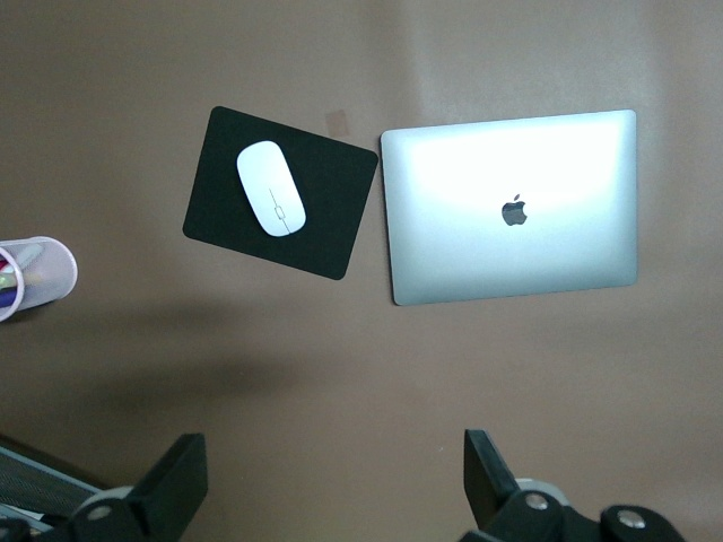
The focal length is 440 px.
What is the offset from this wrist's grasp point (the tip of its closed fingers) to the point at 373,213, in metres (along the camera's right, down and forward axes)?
(0.020, -0.138, 0.370)

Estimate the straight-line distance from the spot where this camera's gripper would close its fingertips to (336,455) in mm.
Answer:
452

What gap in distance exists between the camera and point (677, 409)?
0.569 m

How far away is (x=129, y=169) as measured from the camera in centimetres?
52.7

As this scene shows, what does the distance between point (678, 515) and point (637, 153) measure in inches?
19.21

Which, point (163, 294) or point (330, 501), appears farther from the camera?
point (330, 501)

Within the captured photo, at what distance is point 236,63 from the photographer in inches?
20.08

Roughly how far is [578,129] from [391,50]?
240 millimetres

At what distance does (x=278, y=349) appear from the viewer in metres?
0.559

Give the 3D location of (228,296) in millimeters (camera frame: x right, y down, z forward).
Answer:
(-171, 26, 549)

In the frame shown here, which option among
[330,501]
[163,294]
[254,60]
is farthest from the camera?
[330,501]

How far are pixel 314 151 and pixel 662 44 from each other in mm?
425

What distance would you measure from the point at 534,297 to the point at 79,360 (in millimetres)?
589

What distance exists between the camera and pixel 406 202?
525 millimetres

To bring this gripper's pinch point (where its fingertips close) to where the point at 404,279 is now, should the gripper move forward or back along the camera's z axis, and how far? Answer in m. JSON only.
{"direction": "forward", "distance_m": 0.375}

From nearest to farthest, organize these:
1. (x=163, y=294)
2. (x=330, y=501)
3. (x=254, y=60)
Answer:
(x=254, y=60)
(x=163, y=294)
(x=330, y=501)

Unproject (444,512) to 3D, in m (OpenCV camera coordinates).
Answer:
(0.108, 0.321, 0.591)

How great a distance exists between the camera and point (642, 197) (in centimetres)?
53.1

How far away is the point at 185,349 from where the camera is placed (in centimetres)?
55.9

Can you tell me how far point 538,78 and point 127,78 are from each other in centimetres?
48.5

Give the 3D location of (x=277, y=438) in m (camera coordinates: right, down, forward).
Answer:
(-0.116, 0.215, 0.576)

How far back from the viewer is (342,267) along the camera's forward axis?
54.4 cm

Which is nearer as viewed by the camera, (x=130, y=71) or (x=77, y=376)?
(x=130, y=71)

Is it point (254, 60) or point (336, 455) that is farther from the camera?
point (336, 455)

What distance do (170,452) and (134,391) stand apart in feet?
1.658

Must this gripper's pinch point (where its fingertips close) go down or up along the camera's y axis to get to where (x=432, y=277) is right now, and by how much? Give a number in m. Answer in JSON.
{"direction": "up", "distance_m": 0.061}

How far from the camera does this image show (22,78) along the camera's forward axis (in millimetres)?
513
